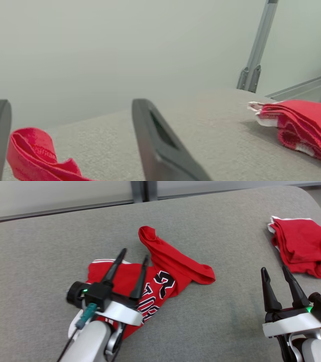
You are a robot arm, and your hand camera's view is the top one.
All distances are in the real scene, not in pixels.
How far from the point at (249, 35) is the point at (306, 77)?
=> 2 feet.
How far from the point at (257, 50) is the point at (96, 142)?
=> 3 feet.
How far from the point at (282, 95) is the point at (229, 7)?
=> 2 feet.
